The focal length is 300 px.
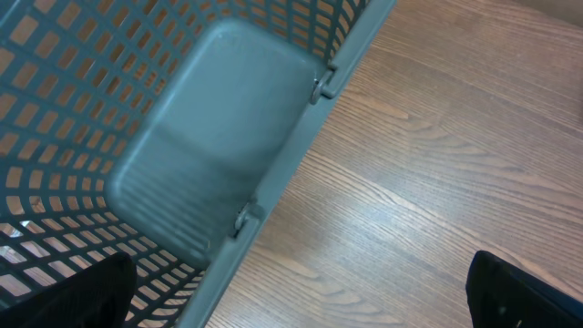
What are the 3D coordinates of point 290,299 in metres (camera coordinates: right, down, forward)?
(-0.005, 0.198, 0.436)

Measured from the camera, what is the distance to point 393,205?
44.5 cm

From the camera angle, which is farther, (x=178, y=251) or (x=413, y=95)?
(x=413, y=95)

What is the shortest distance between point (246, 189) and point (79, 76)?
0.822ft

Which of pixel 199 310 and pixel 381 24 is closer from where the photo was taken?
pixel 199 310

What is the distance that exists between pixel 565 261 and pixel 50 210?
2.265ft

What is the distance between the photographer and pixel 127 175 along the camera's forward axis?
0.463m

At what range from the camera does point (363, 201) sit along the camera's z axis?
0.449m

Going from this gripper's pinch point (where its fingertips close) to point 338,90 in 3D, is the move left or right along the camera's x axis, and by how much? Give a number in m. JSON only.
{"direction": "right", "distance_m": 0.030}

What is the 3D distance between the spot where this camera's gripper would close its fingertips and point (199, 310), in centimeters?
10.7

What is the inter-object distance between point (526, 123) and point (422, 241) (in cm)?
24.5

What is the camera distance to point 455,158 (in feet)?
1.473

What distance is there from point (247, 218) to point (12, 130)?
0.946ft

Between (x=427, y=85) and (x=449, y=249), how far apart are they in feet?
1.479

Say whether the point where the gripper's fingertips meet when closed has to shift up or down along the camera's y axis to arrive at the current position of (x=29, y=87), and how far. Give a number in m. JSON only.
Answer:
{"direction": "up", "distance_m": 0.112}

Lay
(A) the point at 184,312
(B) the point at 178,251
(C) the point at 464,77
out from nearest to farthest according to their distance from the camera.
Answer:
(A) the point at 184,312 < (B) the point at 178,251 < (C) the point at 464,77

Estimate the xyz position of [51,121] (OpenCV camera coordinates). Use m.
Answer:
(-0.278, -0.050, 0.336)

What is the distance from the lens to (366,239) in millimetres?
440

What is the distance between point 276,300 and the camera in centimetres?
43.7

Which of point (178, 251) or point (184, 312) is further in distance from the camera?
point (178, 251)

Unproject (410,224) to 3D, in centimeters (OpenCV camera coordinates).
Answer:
(17.4, 8.8, 43.9)

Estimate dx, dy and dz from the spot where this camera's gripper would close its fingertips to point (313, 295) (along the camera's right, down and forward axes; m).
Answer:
(0.031, 0.158, 0.339)

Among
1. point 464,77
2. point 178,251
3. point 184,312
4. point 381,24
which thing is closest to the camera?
point 184,312

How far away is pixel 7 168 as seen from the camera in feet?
0.992

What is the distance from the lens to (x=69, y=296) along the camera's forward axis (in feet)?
0.230

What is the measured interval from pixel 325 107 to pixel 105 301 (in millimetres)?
156

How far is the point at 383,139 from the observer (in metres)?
0.461
